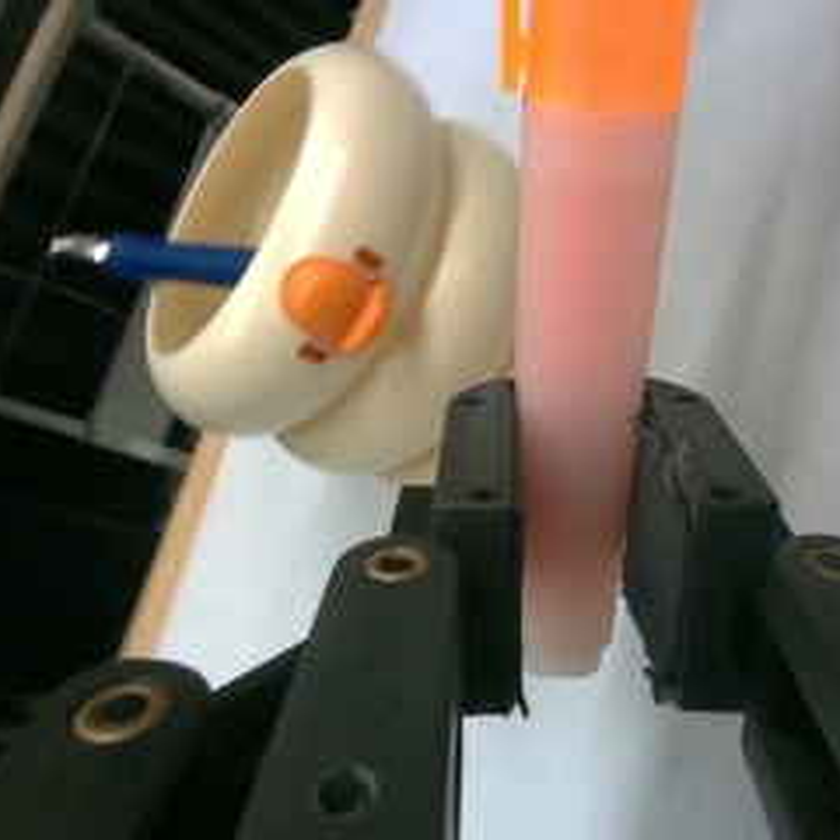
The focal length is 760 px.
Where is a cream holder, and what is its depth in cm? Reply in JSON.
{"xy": [323, 358], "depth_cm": 16.1}
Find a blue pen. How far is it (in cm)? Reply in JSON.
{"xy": [138, 257], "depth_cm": 19.9}
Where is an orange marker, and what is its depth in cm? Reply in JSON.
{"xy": [600, 50], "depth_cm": 7.2}
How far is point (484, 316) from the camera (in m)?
0.177
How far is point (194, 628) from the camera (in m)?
0.351
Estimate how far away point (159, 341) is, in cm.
19.6
